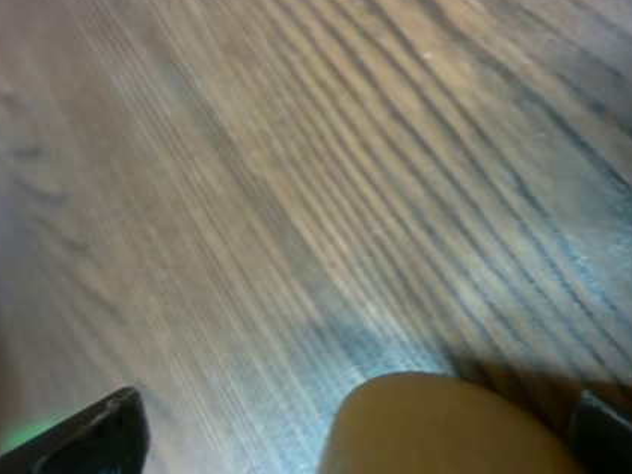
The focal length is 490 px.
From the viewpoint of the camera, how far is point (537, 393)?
9.9 centimetres

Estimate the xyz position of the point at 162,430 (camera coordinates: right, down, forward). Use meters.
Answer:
(-0.056, 0.072, 0.186)

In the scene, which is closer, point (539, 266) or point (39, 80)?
point (539, 266)

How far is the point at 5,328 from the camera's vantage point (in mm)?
273

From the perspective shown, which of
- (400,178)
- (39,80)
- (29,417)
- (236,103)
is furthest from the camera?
(29,417)

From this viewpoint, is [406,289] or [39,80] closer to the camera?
[406,289]

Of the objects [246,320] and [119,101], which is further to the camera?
[119,101]

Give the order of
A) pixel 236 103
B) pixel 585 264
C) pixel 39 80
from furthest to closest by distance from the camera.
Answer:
pixel 39 80
pixel 236 103
pixel 585 264

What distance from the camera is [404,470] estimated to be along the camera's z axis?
0.078 meters

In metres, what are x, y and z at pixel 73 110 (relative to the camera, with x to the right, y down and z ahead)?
(-0.103, -0.054, 0.217)

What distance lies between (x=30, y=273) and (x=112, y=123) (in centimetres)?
10.1

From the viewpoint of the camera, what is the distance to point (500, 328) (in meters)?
0.104

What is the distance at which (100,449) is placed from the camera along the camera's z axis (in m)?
0.082

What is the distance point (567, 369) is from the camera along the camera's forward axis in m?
0.095

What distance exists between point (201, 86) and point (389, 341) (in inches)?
4.03

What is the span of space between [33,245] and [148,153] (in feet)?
0.341

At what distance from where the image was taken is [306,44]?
0.134 metres

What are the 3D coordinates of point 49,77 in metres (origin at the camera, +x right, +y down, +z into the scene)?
(-0.119, -0.071, 0.229)

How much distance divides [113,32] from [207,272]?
10.4 centimetres

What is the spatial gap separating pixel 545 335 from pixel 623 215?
0.029 metres

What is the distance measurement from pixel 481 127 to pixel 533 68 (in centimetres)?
1.5

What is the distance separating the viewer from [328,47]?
0.426 ft

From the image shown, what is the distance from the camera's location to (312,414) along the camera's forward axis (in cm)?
13.9
